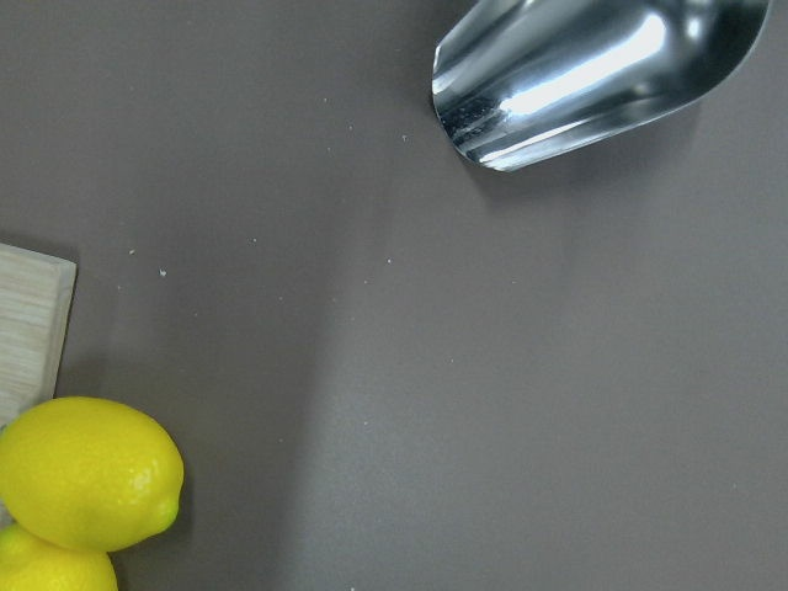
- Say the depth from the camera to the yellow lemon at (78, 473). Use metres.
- Somewhere near 0.247 m.
